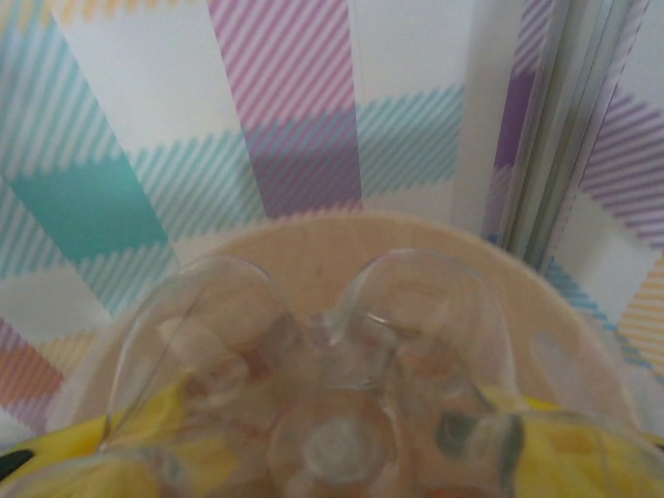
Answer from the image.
- Let me know the depth of the point at (573, 253). [cm] Just the number.
= 38.2
- Between the point at (503, 71) and the point at (173, 242), what's the distance (cm)? Just the number.
= 30.7
- Between the point at (45, 171) and the point at (554, 367), what's closest to the camera?
= point at (554, 367)
- Not the pixel distance, the real one: how far is the point at (516, 159) from the point at (157, 132) (cm)? Just the number.
= 31.0
- Determine whether the point at (503, 71) is located at a distance greater than 69 cm from the camera.
= No
